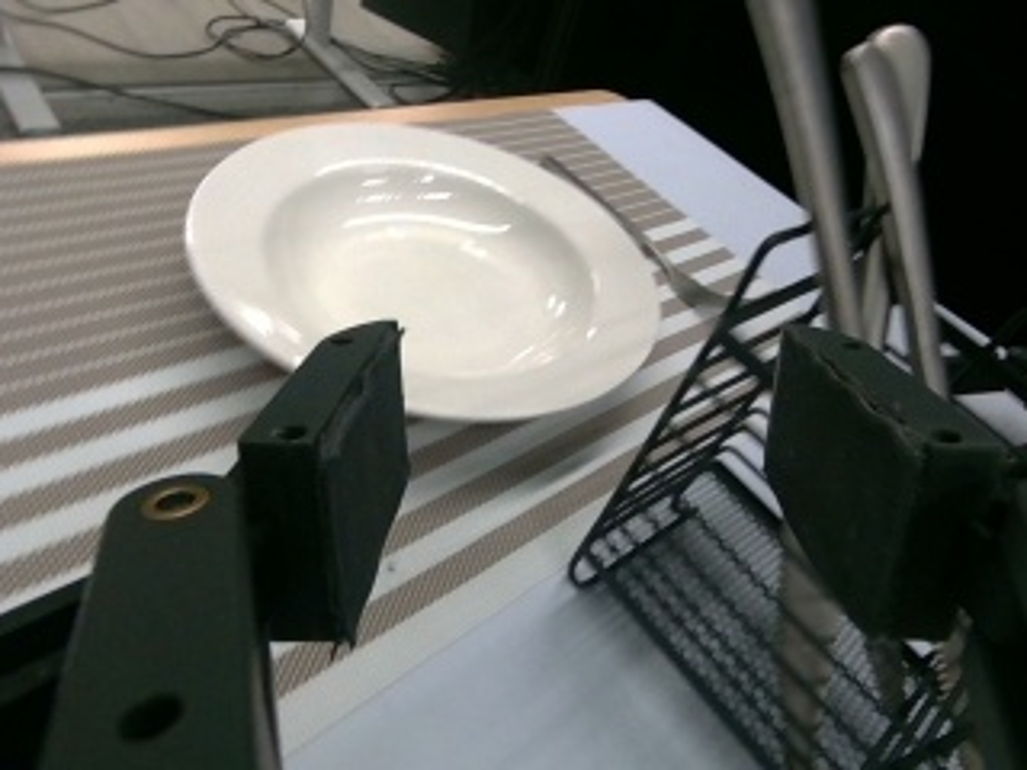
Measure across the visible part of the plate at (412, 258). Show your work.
Actual size: about 20.5 cm
Opposite edges: (198, 189), (651, 352)
Apparent size = sqrt((651 - 198)^2 + (352 - 189)^2) = 481 px
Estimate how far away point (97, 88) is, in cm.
150.8
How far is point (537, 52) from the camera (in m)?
1.765
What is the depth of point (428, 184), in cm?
37.0
